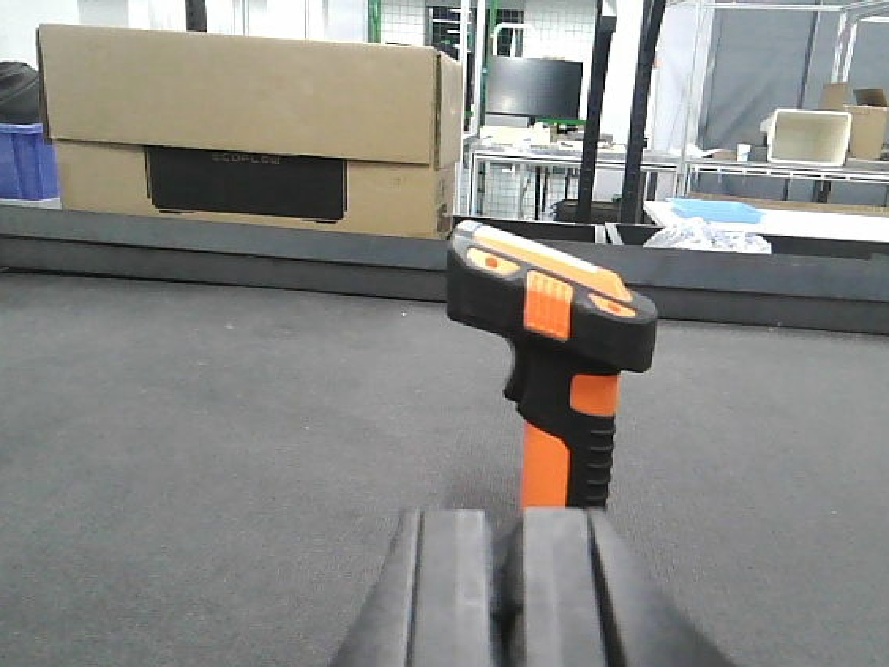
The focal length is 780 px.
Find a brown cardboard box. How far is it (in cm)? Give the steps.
Location: (289, 133)
Edge pixels: (47, 117), (458, 144)
Size in the image = sqrt((458 - 47)^2 + (144 - 117)^2) = 412 px
Physical size: about 48.8 cm
Depth = focal length * physical size / size in the image = 780 * 48.8 / 412 = 92.4 cm
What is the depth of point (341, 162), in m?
0.94
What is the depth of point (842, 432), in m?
0.63
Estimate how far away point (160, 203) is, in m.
0.96
